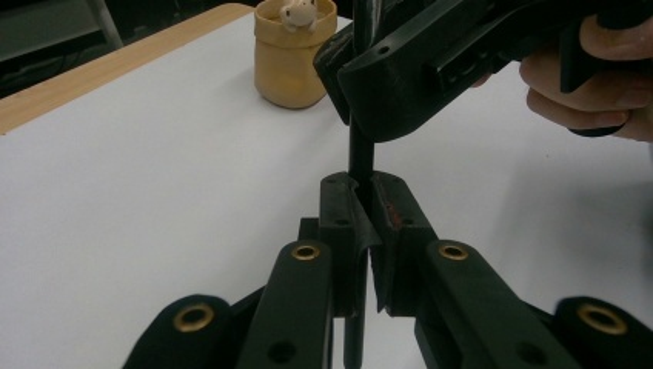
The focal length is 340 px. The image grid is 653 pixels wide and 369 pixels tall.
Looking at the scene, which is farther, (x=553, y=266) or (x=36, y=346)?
(x=553, y=266)

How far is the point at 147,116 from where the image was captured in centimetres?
31.1

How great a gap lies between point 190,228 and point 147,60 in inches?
11.95

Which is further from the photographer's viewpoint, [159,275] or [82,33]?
[82,33]

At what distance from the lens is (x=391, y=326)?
0.188 meters

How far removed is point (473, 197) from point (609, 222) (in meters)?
0.098

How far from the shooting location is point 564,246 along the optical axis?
22.8 cm

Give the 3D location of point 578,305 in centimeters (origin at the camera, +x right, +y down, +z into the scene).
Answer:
(4.5, 2.1, 5.9)

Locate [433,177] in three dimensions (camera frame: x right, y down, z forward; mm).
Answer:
(85, -6, 268)

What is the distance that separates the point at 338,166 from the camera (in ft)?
0.897

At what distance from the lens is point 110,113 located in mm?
313

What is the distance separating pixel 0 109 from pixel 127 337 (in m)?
0.323

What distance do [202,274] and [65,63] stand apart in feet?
6.201

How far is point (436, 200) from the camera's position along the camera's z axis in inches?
9.93

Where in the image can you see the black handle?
(358, 154)

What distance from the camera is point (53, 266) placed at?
205mm

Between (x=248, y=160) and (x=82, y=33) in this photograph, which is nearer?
(x=248, y=160)

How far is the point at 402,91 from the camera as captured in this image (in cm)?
8.5
